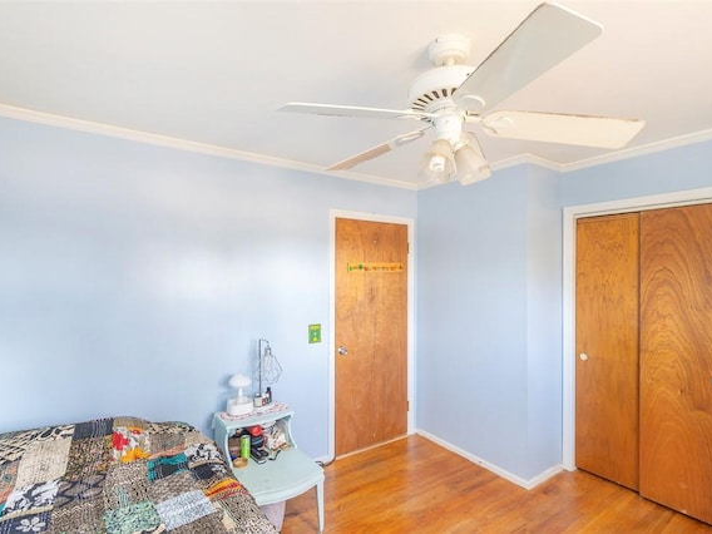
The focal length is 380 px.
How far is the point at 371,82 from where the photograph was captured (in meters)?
1.61

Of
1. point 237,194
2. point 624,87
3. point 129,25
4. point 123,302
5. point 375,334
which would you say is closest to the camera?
point 129,25

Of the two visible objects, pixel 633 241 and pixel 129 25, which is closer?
pixel 129 25

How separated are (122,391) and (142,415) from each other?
7.6 inches

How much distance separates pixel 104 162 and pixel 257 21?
1.47 meters

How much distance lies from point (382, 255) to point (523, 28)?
8.57 ft

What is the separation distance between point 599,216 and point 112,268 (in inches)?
129

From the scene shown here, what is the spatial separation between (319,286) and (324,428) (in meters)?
1.13

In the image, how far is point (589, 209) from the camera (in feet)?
9.02

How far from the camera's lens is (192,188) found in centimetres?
245

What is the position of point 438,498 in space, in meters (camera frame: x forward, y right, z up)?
(2.53, 0.55, -1.56)

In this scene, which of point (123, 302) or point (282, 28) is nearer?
point (282, 28)

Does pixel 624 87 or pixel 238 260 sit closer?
pixel 624 87

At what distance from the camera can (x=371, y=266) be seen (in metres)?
3.27

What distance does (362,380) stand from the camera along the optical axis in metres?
3.21

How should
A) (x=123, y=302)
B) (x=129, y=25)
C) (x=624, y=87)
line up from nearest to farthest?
(x=129, y=25) → (x=624, y=87) → (x=123, y=302)

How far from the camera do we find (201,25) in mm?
1287

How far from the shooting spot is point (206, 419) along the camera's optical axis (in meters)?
2.48

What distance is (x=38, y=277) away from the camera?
6.56ft

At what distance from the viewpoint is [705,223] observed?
7.33ft

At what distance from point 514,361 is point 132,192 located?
9.15ft

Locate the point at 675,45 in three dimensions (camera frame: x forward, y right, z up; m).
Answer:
(1.37, 1.17, 0.81)

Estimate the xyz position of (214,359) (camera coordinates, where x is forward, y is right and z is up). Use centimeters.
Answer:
(252, -94, -62)
